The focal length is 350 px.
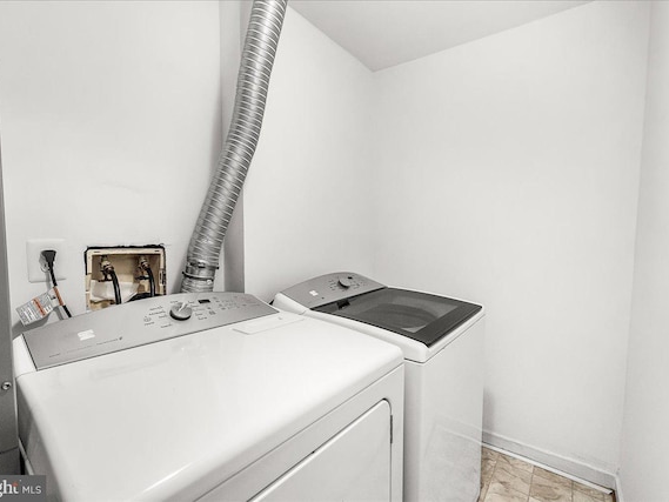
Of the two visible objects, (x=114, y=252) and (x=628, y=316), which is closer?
(x=114, y=252)

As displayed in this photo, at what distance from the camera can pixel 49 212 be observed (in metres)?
1.04

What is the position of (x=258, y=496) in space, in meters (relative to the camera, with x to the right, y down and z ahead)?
(-0.12, 0.40, 0.56)

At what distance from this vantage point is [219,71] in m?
1.47

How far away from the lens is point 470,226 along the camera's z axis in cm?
185

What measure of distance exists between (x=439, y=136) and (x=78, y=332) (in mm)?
1817

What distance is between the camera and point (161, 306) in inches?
40.8

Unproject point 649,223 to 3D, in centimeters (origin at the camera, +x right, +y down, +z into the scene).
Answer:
(114, -10, 124)

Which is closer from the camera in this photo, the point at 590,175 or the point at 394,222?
the point at 590,175

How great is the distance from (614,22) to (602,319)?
1271 mm

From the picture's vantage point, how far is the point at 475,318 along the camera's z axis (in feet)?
4.43

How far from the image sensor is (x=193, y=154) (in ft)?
4.57

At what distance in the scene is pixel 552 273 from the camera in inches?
64.8

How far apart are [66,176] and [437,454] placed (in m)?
1.42

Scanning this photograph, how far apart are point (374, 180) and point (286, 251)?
0.89 metres

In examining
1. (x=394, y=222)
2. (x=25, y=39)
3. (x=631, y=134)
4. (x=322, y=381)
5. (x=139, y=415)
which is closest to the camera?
(x=139, y=415)

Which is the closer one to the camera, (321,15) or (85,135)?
(85,135)

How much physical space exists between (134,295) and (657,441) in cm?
170

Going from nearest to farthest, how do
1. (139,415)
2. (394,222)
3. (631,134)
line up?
(139,415) → (631,134) → (394,222)

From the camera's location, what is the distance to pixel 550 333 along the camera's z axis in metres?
1.67

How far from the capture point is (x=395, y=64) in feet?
6.75

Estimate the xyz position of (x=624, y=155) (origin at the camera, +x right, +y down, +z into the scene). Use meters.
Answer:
(1.23, -0.40, 1.45)

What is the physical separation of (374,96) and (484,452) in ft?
7.01
